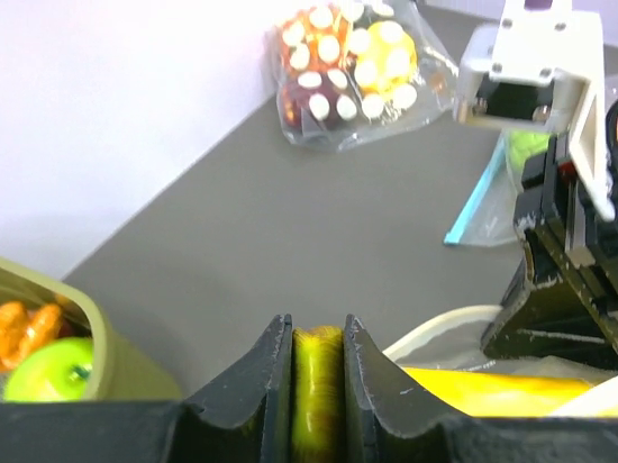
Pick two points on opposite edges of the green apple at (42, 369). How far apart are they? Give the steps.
Actual size ≈ 5.1 cm
Edge pixels: (16, 369), (91, 369)
Size in the image = 91 − 16 = 75 px
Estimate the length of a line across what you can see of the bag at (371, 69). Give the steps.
Actual size ≈ 22.5 cm
Edge pixels: (276, 83), (450, 59)
Size in the image = √((450 − 276)² + (83 − 59)²) = 176 px
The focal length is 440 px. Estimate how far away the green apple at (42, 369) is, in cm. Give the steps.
Depth = focal length × actual size / size in the image = 440 × 5.1 / 75 = 29.9 cm
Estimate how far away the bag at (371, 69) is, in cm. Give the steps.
Depth = focal length × actual size / size in the image = 440 × 22.5 / 176 = 56.2 cm
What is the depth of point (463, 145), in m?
0.520
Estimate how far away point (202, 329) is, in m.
0.479
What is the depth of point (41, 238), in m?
0.530
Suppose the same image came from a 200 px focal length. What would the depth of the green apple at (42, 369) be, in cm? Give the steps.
Depth = focal length × actual size / size in the image = 200 × 5.1 / 75 = 13.6 cm
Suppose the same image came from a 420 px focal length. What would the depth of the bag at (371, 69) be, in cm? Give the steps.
Depth = focal length × actual size / size in the image = 420 × 22.5 / 176 = 53.7 cm
